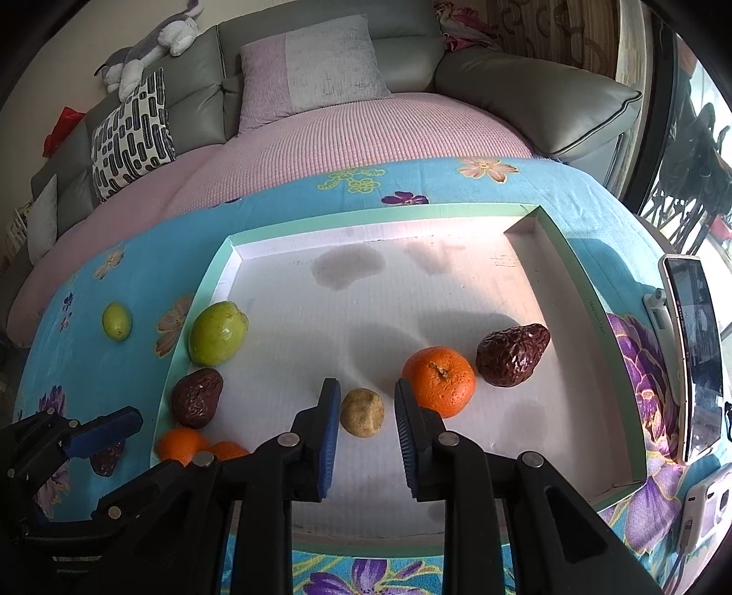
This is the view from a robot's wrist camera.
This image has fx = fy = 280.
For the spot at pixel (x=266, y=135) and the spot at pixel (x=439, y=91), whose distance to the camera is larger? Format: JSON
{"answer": "spot at pixel (x=439, y=91)"}

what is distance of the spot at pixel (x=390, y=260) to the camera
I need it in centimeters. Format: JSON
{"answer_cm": 22.4}

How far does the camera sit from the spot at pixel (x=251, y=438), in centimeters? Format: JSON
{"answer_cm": 15.6}

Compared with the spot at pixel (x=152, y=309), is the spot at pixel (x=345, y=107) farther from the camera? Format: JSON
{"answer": true}

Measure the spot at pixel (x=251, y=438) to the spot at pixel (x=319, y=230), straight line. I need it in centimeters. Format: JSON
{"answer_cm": 17.4}

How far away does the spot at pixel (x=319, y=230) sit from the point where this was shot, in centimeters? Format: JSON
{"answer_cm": 23.5}

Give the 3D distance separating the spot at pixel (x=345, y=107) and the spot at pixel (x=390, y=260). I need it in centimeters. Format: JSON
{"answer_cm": 53.2}

